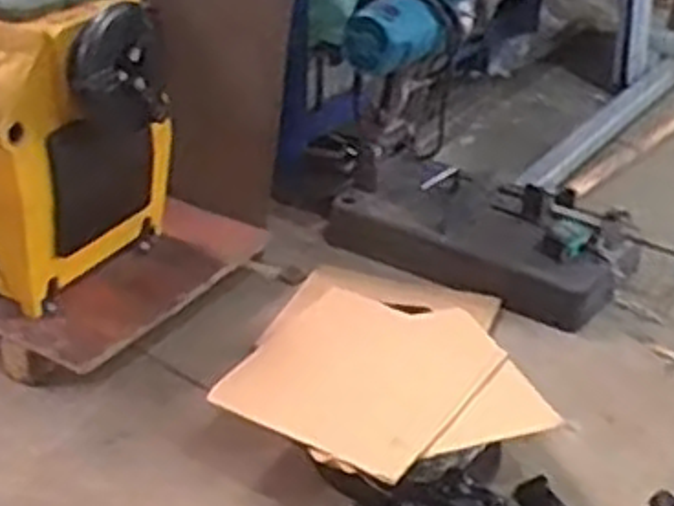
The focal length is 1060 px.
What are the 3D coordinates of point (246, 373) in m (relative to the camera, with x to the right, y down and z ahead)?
(-0.112, 0.148, 1.298)

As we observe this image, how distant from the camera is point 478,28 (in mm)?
1676

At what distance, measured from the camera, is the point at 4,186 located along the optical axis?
1.269 meters

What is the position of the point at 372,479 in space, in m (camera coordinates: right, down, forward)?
(0.039, 0.247, 1.157)

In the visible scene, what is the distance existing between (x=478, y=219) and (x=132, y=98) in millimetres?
602

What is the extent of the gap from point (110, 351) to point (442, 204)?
23.78 inches

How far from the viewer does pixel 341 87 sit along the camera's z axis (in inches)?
75.60

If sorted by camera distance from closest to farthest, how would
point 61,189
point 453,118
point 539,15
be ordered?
1. point 61,189
2. point 453,118
3. point 539,15

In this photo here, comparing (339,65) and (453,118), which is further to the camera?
(453,118)

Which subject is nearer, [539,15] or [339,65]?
[339,65]

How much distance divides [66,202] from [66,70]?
19.5cm

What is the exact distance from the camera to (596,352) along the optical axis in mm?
1521

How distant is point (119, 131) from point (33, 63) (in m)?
0.168

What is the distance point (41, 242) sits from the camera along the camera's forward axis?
135.7 centimetres

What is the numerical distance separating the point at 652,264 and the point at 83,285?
0.868m

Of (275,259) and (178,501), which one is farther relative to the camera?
(275,259)

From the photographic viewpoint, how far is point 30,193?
1.292m

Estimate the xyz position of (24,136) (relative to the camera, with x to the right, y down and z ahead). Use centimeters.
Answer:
(-38.2, -14.3, 127.5)

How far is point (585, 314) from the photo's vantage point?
1.578m

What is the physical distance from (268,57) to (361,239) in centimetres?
34.0

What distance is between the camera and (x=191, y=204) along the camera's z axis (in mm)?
1606

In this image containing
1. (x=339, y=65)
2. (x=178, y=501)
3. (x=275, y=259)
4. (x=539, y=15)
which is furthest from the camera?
(x=539, y=15)

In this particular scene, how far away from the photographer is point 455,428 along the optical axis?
122.5cm
